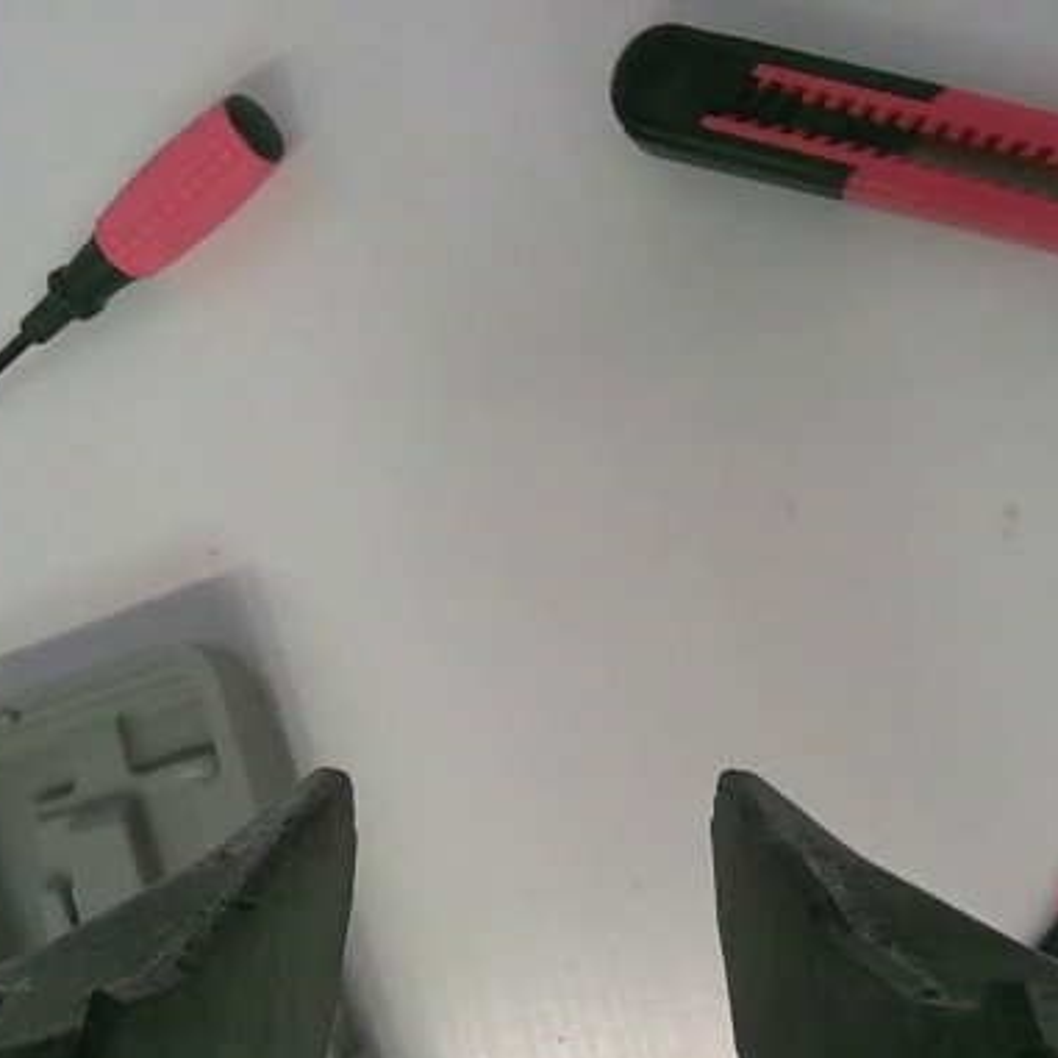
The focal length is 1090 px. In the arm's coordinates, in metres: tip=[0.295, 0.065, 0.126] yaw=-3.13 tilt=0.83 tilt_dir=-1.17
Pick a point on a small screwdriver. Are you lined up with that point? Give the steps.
Small screwdriver: at (223, 154)
Spot straight below the gripper: (722, 669)
Error right in the picture ≈ -0.124 m
Error up in the picture ≈ 0.125 m
Picture right, in the arm's axes = (cos(yaw), sin(yaw)) = (cos(-3.13), sin(-3.13)) = (-1.000, -0.012)
Picture up, in the arm's axes = (-sin(yaw), cos(yaw)) = (0.012, -1.000)
Move = error right · picture right + error up · picture up = -0.124 · (-1.000, -0.012) + 0.125 · (0.012, -1.000) = (0.126, -0.124) m
Goal = tip + move = (0.295, 0.065) + (0.126, -0.124) = (0.421, -0.059) m
Distance to move = √(0.126² + (-0.124)²) = 0.177 m
Lined up (within 0.02 m)? 0.177 ≥ 0.02, so no
